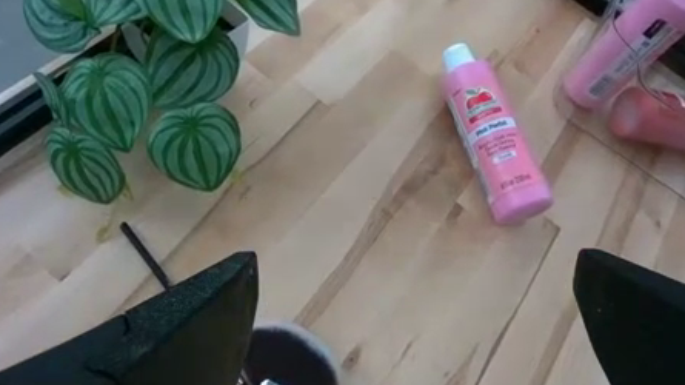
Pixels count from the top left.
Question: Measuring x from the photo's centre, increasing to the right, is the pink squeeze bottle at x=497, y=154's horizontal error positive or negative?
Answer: Positive.

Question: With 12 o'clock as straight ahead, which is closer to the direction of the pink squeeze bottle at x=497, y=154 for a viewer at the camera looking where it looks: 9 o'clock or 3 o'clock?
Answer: 3 o'clock.

